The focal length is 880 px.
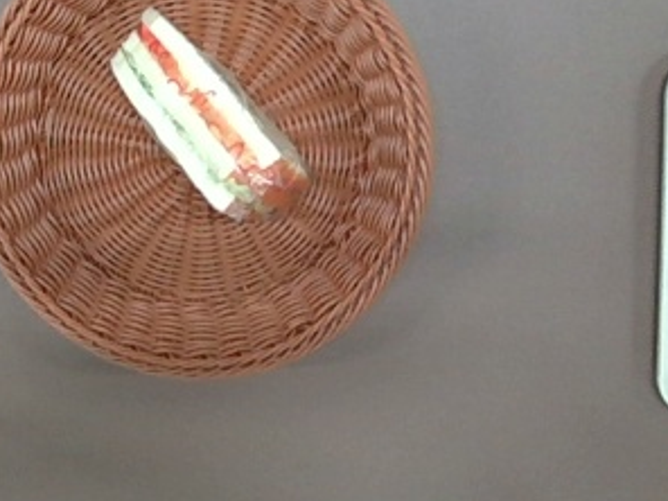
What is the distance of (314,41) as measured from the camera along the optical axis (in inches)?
22.47

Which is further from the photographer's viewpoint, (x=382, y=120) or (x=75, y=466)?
(x=75, y=466)

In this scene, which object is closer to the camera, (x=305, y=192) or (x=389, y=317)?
(x=305, y=192)

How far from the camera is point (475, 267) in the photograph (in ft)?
2.07

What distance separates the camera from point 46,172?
0.57 metres

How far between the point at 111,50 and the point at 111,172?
0.08 m

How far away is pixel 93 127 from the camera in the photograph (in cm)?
57.2

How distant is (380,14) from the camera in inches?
20.77

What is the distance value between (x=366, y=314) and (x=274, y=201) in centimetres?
11.9

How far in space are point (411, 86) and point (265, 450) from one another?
11.29 inches

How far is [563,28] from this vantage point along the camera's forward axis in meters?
0.60

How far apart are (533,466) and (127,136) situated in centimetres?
38.2

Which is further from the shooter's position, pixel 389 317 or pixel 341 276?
pixel 389 317

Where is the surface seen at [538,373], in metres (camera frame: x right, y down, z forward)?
(0.145, 0.089, 0.653)

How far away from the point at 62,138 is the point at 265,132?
172 millimetres

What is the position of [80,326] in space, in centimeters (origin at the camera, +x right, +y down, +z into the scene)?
(-16.8, 5.0, 56.3)

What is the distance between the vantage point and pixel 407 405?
2.132 feet

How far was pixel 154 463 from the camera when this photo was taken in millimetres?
643

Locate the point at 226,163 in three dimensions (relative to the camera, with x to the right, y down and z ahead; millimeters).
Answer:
(-59, -48, 475)

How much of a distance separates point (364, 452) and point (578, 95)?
29.4 centimetres

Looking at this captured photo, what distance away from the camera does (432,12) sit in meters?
0.59
